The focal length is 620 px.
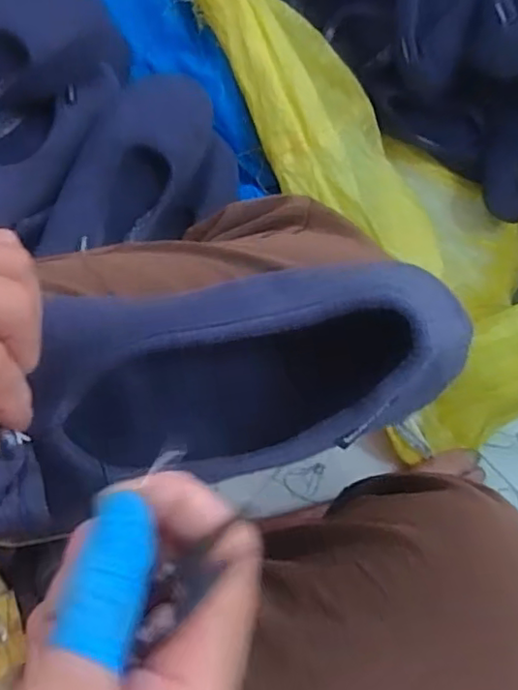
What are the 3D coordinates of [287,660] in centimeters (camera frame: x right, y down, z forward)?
(1.0, 13.8, 31.1)

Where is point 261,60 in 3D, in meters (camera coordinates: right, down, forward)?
(0.003, -0.297, 0.603)

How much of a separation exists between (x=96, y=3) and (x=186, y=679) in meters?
0.509

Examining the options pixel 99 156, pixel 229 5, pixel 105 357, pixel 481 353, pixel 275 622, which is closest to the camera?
pixel 105 357

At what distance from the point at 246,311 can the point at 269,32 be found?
1.583ft

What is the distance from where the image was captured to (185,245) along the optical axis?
337 millimetres

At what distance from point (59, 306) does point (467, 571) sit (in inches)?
8.72

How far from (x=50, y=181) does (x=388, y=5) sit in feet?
1.625

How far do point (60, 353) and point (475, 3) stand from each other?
0.660m

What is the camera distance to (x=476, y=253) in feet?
2.633

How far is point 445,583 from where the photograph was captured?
313 mm

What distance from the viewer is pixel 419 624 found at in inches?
12.20

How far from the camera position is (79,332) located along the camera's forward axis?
0.890 feet

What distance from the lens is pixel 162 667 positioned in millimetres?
175

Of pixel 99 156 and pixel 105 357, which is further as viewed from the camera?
pixel 99 156

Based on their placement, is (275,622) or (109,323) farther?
(275,622)

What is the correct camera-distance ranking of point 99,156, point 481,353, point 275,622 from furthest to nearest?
1. point 481,353
2. point 99,156
3. point 275,622

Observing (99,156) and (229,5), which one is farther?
(229,5)

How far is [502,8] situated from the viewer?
2.200ft

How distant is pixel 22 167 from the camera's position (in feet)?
1.682

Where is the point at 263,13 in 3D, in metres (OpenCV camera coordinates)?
(0.006, -0.361, 0.619)

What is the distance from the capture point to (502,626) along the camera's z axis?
12.01 inches

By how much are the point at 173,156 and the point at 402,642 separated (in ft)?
1.340
